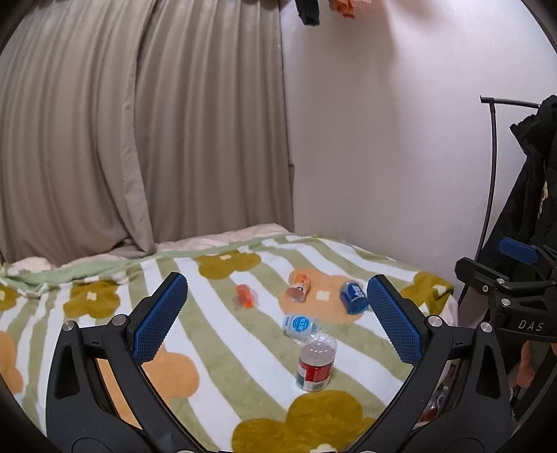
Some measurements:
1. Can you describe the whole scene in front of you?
I see a bed covered with a striped, flower-patterned sheet, with several small cup-like or can-like items scattered on it. Long grey-beige curtains hang behind it on the left, and a plain pale wall is on the right. A second black gripper with blue pads and part of a person's hand are visible at the right edge.
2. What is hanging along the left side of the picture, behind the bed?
It is a long grey-beige curtain.
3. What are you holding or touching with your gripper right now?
Nothing, the gripper is empty.
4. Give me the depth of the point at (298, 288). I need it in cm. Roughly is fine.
58 centimetres
